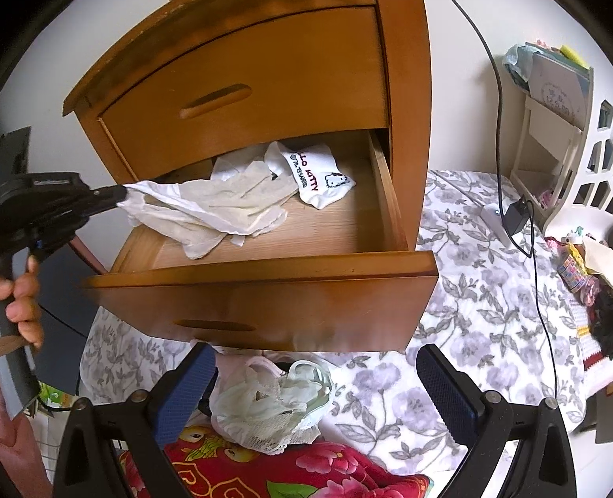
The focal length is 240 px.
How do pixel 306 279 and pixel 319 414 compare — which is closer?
pixel 306 279

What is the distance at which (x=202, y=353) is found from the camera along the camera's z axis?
0.316 feet

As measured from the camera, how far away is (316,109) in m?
0.238

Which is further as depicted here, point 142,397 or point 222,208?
point 222,208

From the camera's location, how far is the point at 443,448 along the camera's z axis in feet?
0.708

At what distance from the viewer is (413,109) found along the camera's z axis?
0.693ft

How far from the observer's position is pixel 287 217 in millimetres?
330

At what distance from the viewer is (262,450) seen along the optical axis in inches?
6.98

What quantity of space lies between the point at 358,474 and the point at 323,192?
1.204 ft

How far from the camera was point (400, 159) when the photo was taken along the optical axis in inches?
10.33

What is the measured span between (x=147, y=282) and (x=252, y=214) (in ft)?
0.607

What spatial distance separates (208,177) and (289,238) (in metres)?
0.261

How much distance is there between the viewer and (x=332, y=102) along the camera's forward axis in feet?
0.751

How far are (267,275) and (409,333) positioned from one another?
13.2 centimetres

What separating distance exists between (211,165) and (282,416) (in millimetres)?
430

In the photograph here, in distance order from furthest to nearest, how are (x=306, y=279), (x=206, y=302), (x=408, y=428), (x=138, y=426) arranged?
(x=408, y=428) > (x=206, y=302) > (x=306, y=279) > (x=138, y=426)

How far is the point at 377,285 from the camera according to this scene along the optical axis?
0.442 ft

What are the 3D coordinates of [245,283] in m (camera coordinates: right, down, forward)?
(-0.039, 0.021, 0.149)

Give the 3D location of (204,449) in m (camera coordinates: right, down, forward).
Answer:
(-0.113, 0.209, 0.175)

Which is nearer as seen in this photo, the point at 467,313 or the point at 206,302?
the point at 206,302

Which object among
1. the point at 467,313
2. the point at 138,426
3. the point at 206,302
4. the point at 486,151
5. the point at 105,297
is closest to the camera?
the point at 138,426

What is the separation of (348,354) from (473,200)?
487 mm

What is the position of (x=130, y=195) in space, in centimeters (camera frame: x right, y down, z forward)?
(-18.2, -6.0, 20.0)
